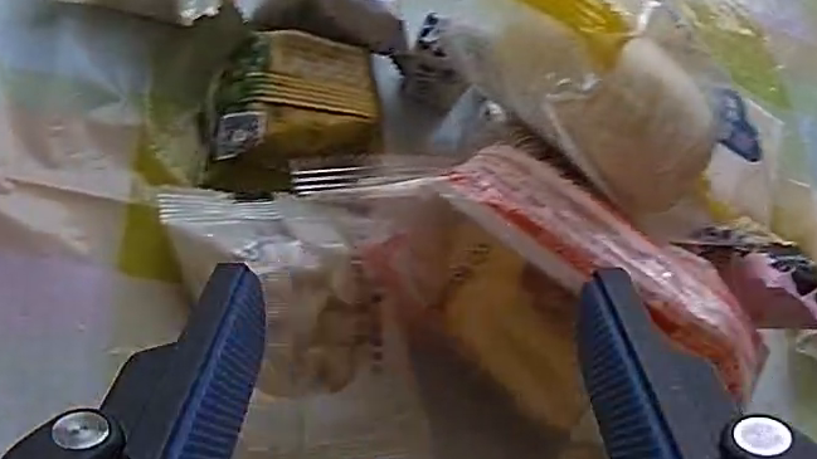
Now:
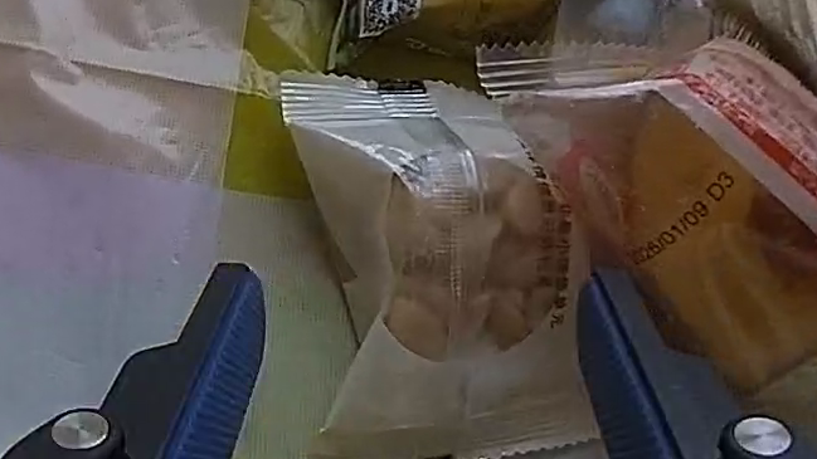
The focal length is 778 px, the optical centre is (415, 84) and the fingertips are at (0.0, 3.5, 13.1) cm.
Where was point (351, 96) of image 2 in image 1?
[213, 203]
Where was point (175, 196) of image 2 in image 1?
[82, 277]
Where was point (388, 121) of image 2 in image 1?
[240, 221]
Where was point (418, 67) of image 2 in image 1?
[267, 181]
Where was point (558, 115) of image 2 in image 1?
[362, 210]
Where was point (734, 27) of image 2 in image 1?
[511, 136]
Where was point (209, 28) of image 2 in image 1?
[108, 154]
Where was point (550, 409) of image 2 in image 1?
[379, 444]
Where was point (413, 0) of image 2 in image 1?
[257, 130]
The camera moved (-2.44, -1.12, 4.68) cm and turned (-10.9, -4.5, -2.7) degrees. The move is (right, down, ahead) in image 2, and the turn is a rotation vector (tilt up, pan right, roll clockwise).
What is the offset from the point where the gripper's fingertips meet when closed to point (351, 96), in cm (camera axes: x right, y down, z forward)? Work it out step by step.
Match in image 1: (213, 203)
Lens distortion: too large to triangulate
Estimated depth ~ 14.9 cm
Right of the camera = (x - centre x) * depth / focal length = (351 - 415) * 14.9 / 778 = -1.2 cm
Down from the camera = (y - centre y) * depth / focal length = (96 - 84) * 14.9 / 778 = 0.2 cm
Offset = (right, down, depth) - fingertips = (-1.2, 0.2, 14.9) - (0.0, 3.5, 13.1) = (-1.2, -3.3, 1.8) cm
Would closing now pinch that exact spot? no
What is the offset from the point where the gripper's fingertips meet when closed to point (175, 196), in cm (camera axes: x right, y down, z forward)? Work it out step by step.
Match in image 1: (82, 277)
Lens distortion: too large to triangulate
Estimated depth ~ 14.0 cm
Right of the camera ~ -4.5 cm
Down from the camera ~ 2.1 cm
Offset = (right, down, depth) - fingertips = (-4.5, 2.1, 14.0) - (0.0, 3.5, 13.1) = (-4.5, -1.4, 0.9) cm
Would closing now pinch that exact spot? maybe
